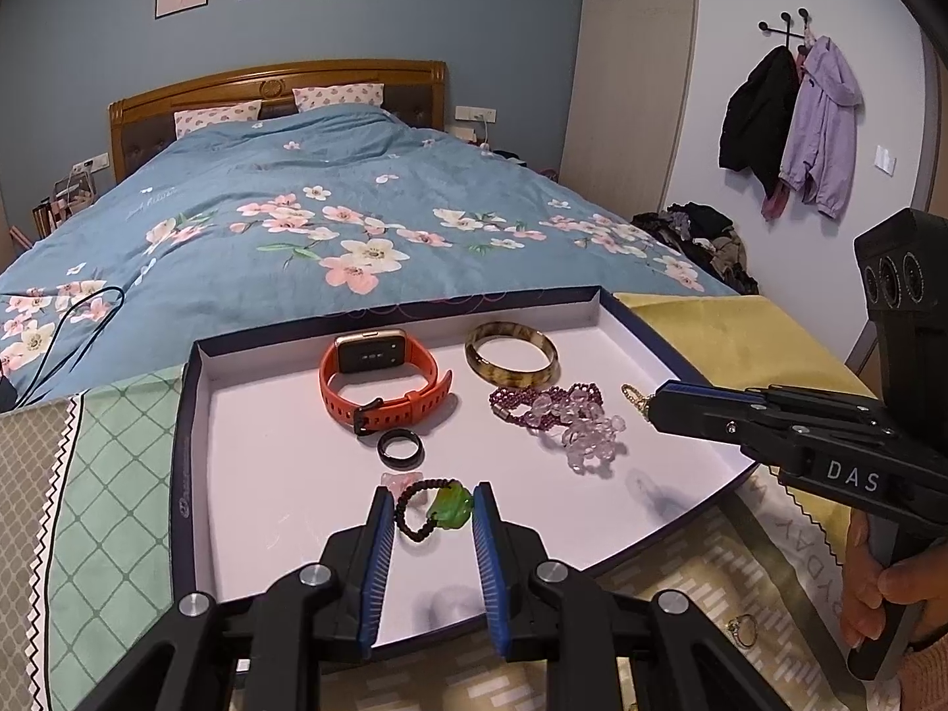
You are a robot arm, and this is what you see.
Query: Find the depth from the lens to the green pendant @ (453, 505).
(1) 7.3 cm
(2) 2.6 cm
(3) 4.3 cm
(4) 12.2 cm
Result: (4) 12.2 cm
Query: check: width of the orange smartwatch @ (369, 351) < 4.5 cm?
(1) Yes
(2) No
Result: (2) No
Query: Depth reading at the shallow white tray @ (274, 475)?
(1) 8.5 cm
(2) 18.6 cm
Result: (2) 18.6 cm
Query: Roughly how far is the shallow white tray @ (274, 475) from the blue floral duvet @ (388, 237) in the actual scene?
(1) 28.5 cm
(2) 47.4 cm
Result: (2) 47.4 cm
